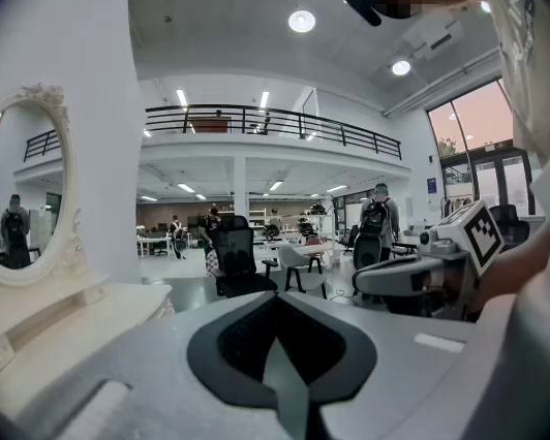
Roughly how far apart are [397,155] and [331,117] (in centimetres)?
265.2

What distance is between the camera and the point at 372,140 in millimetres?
4106

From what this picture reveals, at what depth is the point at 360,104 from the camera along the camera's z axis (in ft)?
13.967

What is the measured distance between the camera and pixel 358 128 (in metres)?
3.875

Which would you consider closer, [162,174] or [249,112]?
[249,112]

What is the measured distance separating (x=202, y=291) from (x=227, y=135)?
119.61 inches

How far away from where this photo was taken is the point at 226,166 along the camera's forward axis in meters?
3.735

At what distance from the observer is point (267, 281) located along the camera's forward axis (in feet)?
5.448

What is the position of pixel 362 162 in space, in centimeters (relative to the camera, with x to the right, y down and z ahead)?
(246.3, -161.0, 387.7)

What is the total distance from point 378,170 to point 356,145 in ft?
3.541

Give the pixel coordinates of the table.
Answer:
[61, 312]

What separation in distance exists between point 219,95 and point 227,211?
159.24 inches

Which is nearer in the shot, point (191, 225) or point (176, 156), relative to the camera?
point (176, 156)

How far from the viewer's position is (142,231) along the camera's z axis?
15.771 ft

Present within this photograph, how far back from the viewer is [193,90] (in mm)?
3495

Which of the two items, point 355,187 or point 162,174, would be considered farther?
point 355,187

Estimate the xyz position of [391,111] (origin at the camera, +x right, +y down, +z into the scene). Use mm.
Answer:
(4124, -3843, 4002)

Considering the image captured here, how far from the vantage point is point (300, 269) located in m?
1.765
